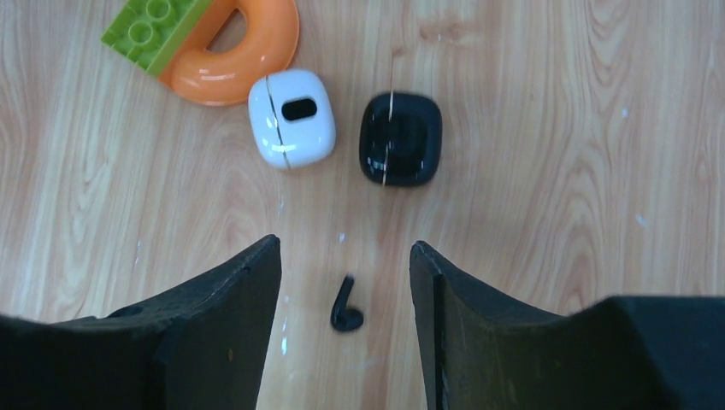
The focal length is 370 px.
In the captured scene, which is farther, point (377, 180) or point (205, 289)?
point (377, 180)

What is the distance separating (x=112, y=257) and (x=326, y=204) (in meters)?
0.130

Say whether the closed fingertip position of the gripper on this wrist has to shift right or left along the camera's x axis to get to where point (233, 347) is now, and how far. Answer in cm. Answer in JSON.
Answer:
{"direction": "left", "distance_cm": 2.6}

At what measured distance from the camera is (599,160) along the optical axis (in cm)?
21.5

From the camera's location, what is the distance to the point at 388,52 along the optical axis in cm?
22.2

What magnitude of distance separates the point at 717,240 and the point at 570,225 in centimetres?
8.5

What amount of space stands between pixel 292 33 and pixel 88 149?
0.141 meters

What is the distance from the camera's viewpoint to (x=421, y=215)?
21.4cm

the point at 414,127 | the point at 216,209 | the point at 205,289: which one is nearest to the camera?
the point at 205,289

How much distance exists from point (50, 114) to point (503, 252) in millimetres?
284

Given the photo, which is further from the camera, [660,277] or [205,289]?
[660,277]

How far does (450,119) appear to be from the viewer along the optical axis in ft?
0.715

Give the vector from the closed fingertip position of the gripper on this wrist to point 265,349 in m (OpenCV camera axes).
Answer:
(-0.026, 0.031, -0.026)

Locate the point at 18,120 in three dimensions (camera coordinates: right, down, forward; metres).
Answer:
(-0.207, -0.050, 0.221)

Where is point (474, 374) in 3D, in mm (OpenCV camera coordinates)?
(21, 31, 65)

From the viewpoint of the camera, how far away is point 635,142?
0.215 m

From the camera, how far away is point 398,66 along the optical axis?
0.221 m

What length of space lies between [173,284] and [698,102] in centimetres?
32.8

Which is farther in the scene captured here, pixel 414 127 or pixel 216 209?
pixel 216 209

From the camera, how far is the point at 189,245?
0.214 m

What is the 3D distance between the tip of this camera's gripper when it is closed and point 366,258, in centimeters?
6.5

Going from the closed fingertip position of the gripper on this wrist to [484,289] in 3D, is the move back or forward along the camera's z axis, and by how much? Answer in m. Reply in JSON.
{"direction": "back", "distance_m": 0.059}

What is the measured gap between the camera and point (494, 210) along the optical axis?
0.213 meters

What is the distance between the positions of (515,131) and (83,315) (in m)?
0.276

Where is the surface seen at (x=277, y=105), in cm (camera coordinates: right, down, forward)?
(-4.3, -5.2, 19.5)

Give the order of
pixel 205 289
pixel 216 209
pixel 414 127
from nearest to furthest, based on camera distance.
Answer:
pixel 205 289, pixel 414 127, pixel 216 209

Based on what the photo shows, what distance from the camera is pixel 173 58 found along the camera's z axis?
7.88 inches
